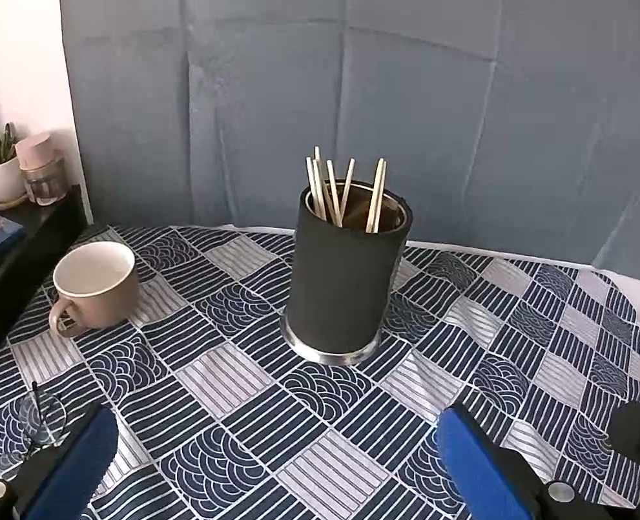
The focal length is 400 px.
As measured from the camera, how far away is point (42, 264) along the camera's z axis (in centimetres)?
45.1

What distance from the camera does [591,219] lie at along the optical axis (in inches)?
23.47

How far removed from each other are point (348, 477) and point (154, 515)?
0.171 m

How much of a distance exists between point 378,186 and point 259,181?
218mm

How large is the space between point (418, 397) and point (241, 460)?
0.194 m

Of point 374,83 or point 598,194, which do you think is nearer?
point 374,83

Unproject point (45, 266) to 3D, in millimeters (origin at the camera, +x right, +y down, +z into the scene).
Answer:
(-379, 1, 459)

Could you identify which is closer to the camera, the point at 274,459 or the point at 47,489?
the point at 47,489

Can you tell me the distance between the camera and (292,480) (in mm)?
304

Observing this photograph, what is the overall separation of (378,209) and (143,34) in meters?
0.372

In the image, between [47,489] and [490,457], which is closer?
[47,489]

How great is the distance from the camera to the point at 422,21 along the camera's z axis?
1.395 feet

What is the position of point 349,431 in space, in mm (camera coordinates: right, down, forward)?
(30, 161, 353)

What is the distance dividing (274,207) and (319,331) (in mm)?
243

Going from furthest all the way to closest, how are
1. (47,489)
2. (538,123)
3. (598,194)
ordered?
(598,194), (538,123), (47,489)

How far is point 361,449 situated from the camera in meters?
0.337

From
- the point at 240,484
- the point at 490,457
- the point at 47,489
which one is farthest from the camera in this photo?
the point at 240,484

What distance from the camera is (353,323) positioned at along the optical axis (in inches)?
15.51

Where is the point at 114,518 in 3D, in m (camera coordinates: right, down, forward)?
(-0.163, 0.209, 0.241)

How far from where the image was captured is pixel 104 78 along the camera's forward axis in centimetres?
44.9

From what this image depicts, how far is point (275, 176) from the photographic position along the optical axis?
552mm

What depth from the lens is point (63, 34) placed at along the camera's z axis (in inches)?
15.76

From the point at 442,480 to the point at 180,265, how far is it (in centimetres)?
41.7
